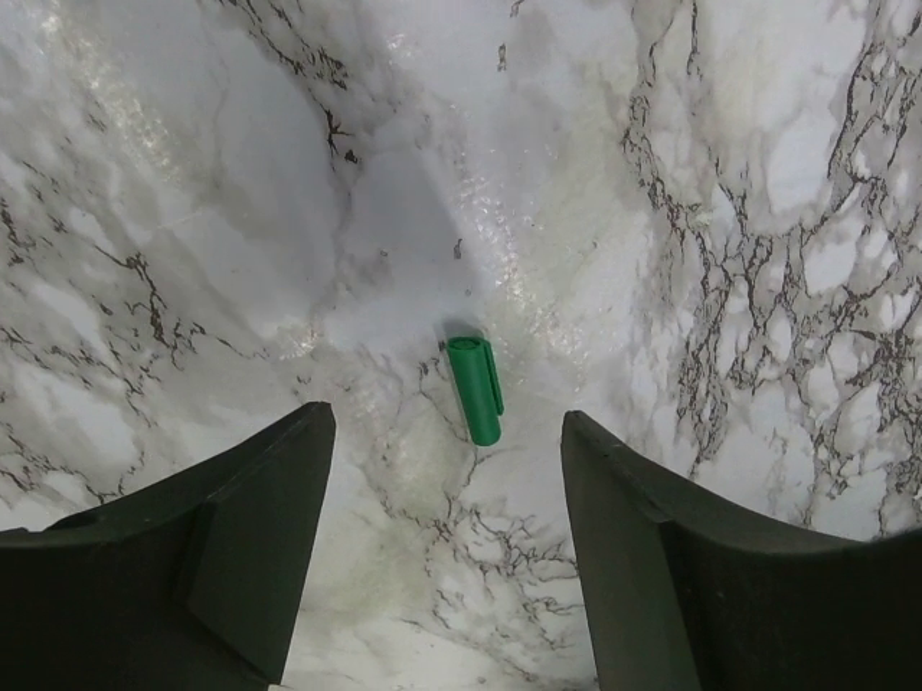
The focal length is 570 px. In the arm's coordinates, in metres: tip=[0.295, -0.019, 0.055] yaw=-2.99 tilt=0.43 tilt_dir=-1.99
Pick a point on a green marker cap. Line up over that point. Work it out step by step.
Green marker cap: pixel (468, 351)
Spot straight below the gripper: (414, 346)
Error right in the image ≈ 0.015 m
Error up in the image ≈ 0.002 m
Image right, in the arm's axes = (cos(yaw), sin(yaw)) = (cos(-2.99), sin(-2.99)) = (-0.989, -0.151)
Image up, in the arm's axes = (-sin(yaw), cos(yaw)) = (0.151, -0.989)
Move = error right * image right + error up * image up = 0.015 * (-0.989, -0.151) + 0.002 * (0.151, -0.989) = (-0.015, -0.004) m
New position = tip + move = (0.295, -0.019) + (-0.015, -0.004) = (0.280, -0.023) m
Distance to move = sqrt((-0.015)^2 + (-0.004)^2) = 0.016 m
Already lined up (within 0.02 m)? 0.016 < 0.02, so yes
